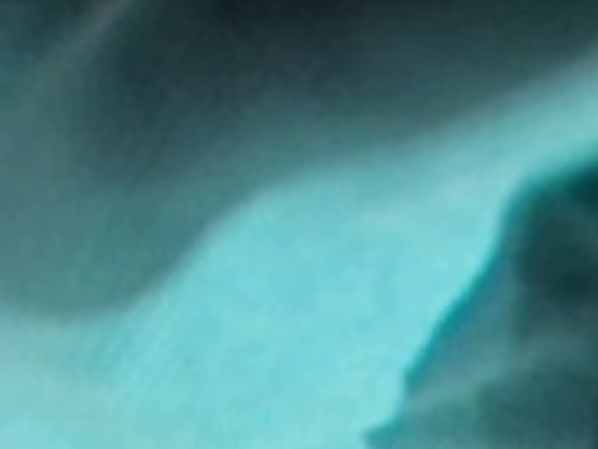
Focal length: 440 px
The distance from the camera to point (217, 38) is 4.9 cm.
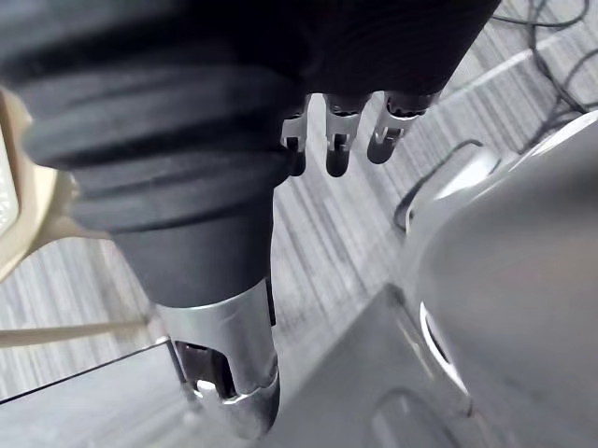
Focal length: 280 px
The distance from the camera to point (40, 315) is 99.1 cm.
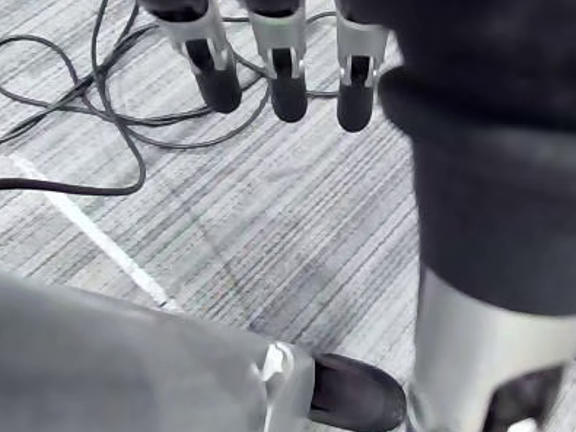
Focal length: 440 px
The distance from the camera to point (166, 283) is 52.8 cm.
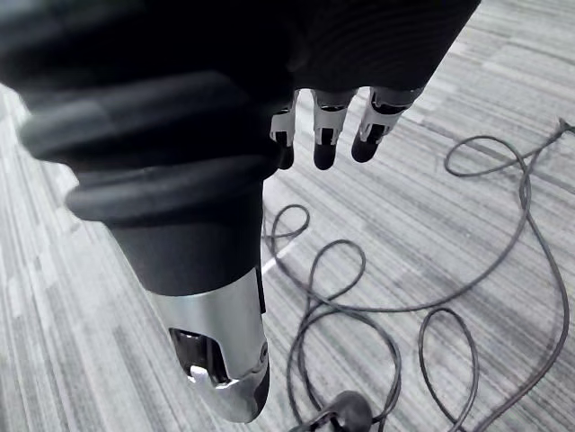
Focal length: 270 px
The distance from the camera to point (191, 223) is 5.3 cm.
